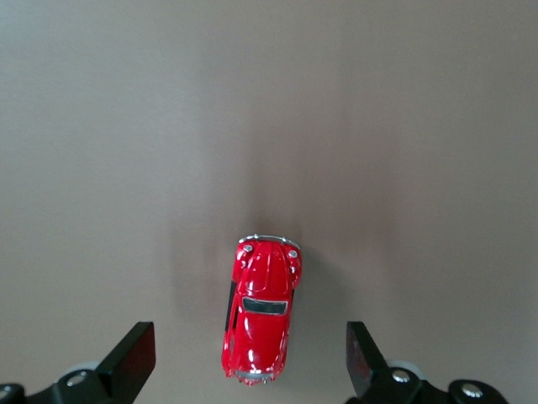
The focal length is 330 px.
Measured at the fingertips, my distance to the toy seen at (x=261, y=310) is 3.6 centimeters.
